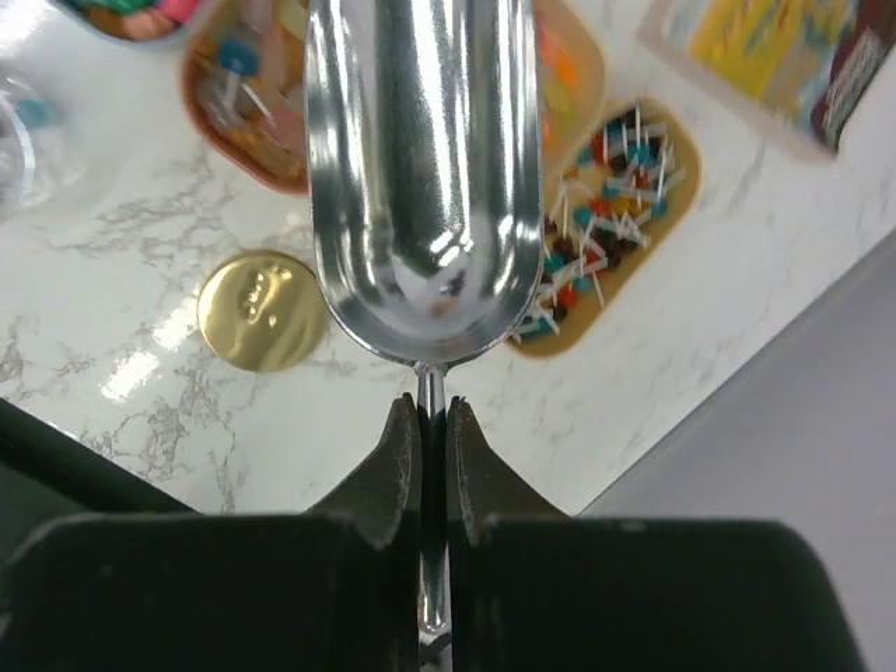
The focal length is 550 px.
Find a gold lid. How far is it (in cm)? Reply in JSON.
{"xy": [262, 308], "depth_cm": 36.1}
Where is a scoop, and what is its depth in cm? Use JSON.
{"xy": [422, 87], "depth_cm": 11.1}
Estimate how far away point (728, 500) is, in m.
0.522
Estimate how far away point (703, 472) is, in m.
0.555
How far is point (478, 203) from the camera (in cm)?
11.8
